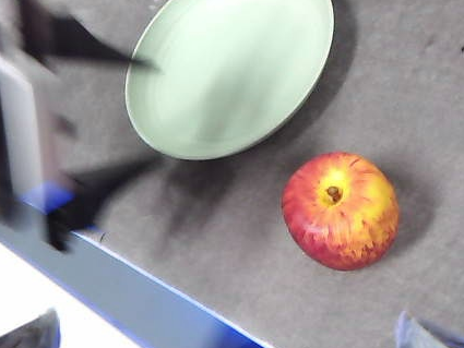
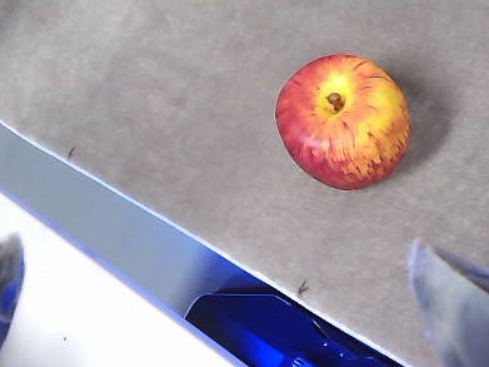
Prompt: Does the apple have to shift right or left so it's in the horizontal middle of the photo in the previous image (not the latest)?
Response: left

